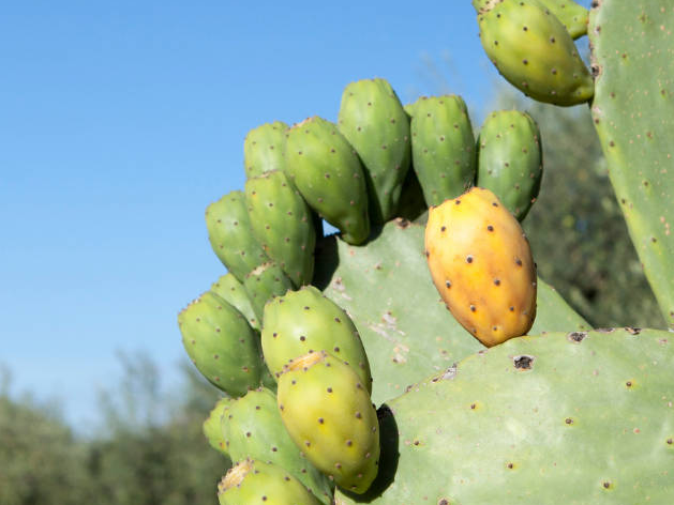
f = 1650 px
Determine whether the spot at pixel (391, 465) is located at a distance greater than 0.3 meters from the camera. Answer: Yes.
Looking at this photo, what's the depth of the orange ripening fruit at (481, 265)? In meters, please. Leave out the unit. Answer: 0.844
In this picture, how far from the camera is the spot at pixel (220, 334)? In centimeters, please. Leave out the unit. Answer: 93.0
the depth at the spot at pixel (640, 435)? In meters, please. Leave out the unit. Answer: 0.774
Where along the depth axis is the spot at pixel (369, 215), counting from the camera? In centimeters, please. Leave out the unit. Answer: 97.1
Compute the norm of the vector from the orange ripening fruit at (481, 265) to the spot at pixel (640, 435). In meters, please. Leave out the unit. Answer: 0.128
